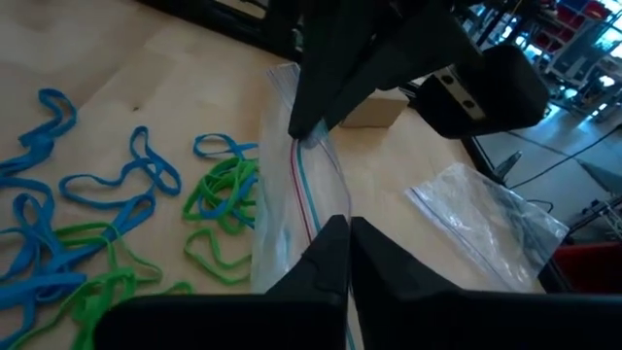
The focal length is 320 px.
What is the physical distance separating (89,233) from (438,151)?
46.4 centimetres

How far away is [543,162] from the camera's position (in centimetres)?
273.0

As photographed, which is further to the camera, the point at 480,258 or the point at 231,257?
the point at 480,258

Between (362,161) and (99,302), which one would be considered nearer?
(99,302)

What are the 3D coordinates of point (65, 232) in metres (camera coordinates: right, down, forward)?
(-0.161, 0.037, 0.203)

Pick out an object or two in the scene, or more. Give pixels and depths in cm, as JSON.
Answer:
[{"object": "small box", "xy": [374, 110], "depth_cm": 43.9}]

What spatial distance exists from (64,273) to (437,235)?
0.331m

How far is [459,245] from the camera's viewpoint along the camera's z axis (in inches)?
13.95

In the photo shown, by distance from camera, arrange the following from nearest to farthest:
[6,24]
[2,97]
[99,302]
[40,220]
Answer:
[99,302] → [40,220] → [2,97] → [6,24]

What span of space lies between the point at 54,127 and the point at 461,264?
39.9 centimetres

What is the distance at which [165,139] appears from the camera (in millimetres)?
295

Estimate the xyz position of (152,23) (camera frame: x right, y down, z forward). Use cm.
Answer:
(-22.5, -21.2, 43.5)

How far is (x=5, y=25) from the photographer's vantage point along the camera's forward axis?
1.042ft

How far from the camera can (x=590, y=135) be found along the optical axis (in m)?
3.474

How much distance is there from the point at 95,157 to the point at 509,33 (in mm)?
4731

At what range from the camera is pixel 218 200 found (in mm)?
261

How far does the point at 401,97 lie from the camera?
17.95 inches

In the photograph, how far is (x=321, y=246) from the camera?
7.9 cm
